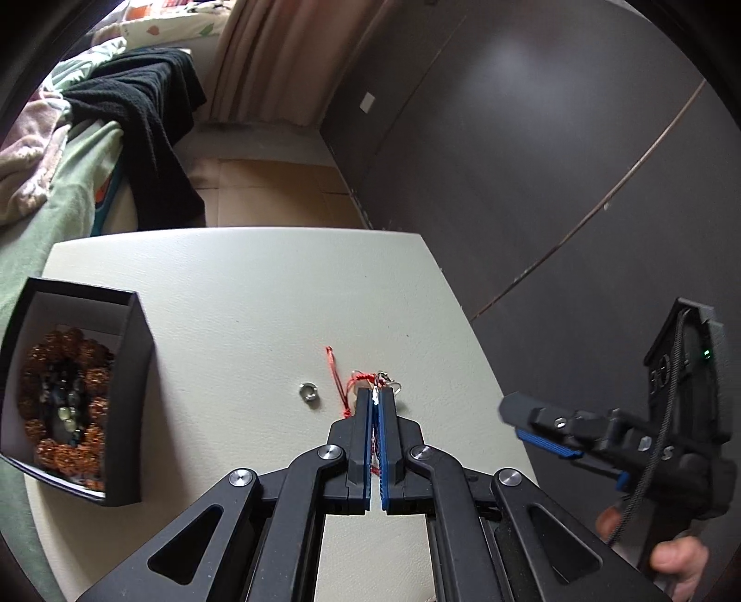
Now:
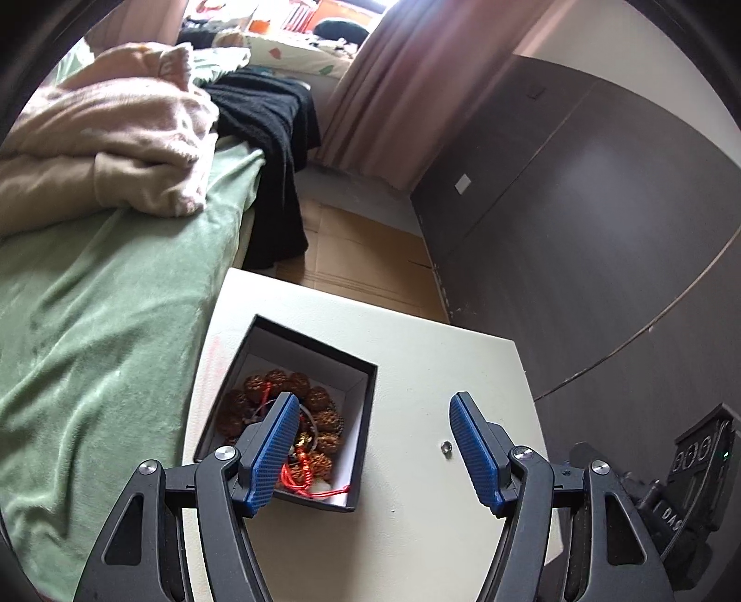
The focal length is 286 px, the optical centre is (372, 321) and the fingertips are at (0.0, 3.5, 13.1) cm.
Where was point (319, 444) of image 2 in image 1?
[90, 414]
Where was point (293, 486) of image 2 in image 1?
[71, 470]
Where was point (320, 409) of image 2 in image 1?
[88, 368]
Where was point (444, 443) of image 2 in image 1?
[304, 385]
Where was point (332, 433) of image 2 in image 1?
[102, 397]
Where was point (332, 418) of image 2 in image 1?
[99, 377]
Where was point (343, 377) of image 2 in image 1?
[115, 318]
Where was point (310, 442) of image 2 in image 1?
[77, 415]
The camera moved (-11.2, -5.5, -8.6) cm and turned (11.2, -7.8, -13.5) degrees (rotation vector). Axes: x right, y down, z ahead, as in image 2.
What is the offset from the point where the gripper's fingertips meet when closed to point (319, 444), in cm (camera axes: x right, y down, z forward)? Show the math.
Match in image 1: (90, 414)
Lens distortion: too large to triangulate
Depth by eye ≈ 18.9 cm
Right of the camera ≈ -3.8 cm
Down from the camera ≈ 8.8 cm
Offset = (right, down, depth) - fingertips = (-3.8, 8.8, 18.9) - (0.0, 3.5, 13.1) = (-3.8, 5.3, 5.8) cm
Would closing now pinch that exact spot? no
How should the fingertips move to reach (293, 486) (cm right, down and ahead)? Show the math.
Match in image 1: (71, 470)
Lens distortion: too large to triangulate
Depth by eye ≈ 16.1 cm
Right of the camera ≈ -5.2 cm
Down from the camera ≈ 10.9 cm
Offset = (right, down, depth) - fingertips = (-5.2, 10.9, 16.1) - (0.0, 3.5, 13.1) = (-5.2, 7.4, 3.0) cm
Would closing now pinch that exact spot? no
